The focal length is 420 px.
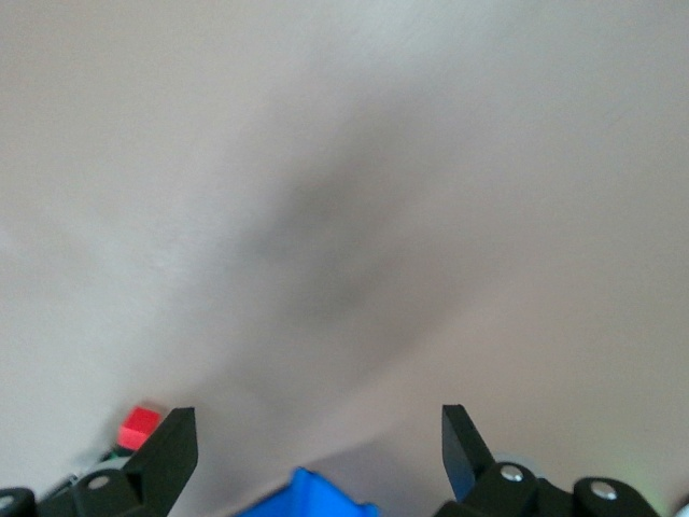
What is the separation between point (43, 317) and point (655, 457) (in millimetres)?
782

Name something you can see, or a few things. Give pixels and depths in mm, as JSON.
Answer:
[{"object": "red cube", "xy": [138, 425], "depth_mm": 541}, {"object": "bin", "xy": [312, 495], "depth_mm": 543}]

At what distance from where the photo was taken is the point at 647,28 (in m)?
0.322

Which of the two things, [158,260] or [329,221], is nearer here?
[329,221]

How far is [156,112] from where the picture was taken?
379 millimetres

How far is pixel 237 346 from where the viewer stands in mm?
496

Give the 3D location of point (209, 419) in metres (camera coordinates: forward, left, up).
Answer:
(0.558, 0.186, -0.215)

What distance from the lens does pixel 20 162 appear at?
410 mm

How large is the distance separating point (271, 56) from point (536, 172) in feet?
0.838

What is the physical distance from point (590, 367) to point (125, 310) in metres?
0.541

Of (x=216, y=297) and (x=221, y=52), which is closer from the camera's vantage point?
(x=221, y=52)

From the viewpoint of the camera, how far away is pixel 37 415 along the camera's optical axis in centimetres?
57.8

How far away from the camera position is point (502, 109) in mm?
356

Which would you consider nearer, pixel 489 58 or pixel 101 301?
pixel 489 58

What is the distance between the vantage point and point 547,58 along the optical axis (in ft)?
1.102

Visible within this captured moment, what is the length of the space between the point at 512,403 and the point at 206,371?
0.380 m

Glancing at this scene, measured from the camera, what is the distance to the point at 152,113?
0.379 metres

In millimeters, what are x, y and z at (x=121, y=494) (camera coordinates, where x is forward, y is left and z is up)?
(98, 54, -56)
